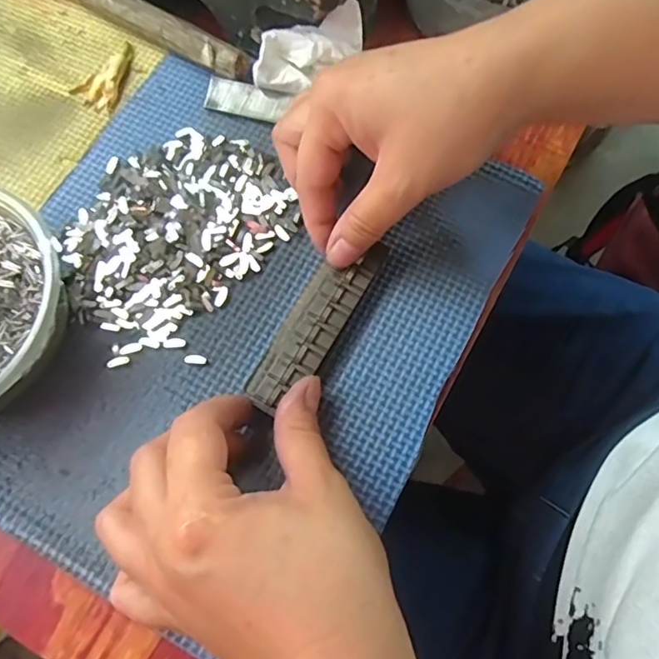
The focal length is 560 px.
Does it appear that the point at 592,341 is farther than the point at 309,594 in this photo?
Yes

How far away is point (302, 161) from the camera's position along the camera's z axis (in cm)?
24.7

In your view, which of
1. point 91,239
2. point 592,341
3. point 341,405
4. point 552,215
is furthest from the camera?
point 552,215

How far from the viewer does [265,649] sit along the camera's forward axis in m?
0.187

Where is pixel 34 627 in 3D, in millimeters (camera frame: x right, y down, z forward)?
(-126, 128, 253)

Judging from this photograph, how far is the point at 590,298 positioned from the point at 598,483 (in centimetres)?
13.8

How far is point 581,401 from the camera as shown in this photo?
0.375 m

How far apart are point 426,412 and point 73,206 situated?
0.215 m

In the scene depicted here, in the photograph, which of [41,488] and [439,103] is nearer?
[439,103]

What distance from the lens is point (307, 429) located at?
23.6 centimetres

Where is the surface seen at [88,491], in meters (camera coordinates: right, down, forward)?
(-0.107, 0.072, 0.261)

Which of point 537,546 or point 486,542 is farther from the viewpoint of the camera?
point 486,542

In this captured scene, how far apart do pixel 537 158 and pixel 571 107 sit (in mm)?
91

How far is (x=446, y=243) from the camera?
282 mm

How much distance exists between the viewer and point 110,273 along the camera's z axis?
0.283 metres

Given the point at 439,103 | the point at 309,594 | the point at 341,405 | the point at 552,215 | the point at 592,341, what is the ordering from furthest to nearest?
the point at 552,215 > the point at 592,341 > the point at 341,405 > the point at 439,103 > the point at 309,594

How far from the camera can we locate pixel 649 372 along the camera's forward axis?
1.186 ft

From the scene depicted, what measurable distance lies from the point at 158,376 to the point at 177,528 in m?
0.099

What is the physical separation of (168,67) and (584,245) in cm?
66.7

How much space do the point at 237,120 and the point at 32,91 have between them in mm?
123

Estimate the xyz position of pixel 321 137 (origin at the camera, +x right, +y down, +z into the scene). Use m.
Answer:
(-0.003, -0.082, 0.238)

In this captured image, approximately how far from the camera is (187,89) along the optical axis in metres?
0.329

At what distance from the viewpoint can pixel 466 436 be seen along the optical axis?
467 millimetres
